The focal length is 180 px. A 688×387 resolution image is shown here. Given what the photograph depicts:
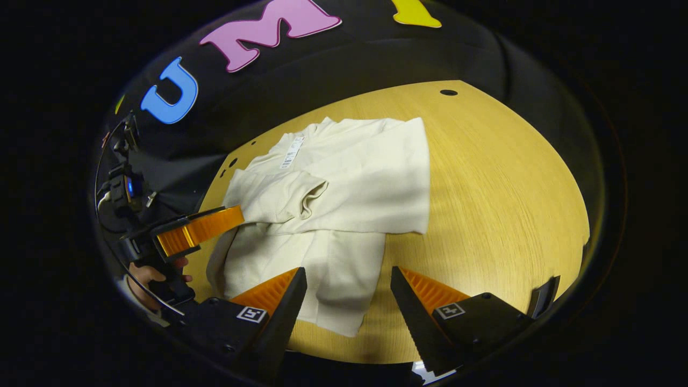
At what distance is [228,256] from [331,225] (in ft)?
0.834

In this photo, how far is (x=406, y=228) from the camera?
19.1cm

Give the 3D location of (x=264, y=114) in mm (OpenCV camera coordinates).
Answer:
(-310, -363, 541)

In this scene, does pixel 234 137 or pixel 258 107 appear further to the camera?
pixel 234 137

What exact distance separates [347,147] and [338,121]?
0.579 ft

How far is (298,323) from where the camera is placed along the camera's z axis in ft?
0.539

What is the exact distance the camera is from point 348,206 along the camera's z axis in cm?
23.6

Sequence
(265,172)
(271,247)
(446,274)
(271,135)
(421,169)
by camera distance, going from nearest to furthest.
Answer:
(446,274), (421,169), (271,247), (265,172), (271,135)

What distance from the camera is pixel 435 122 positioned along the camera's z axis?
28.8 cm

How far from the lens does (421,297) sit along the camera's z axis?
85 millimetres

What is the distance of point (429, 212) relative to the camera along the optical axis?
0.197 meters

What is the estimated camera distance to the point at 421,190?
7.99 inches

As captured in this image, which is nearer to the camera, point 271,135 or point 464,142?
point 464,142

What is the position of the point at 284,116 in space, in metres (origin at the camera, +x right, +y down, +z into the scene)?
(-0.237, -0.359, 0.571)

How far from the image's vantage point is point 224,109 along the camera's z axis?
455 mm

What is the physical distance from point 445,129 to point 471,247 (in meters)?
0.249

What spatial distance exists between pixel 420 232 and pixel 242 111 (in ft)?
2.314

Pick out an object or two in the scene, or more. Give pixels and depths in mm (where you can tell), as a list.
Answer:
- bare table (494, 188)
- garment (344, 204): 241 mm
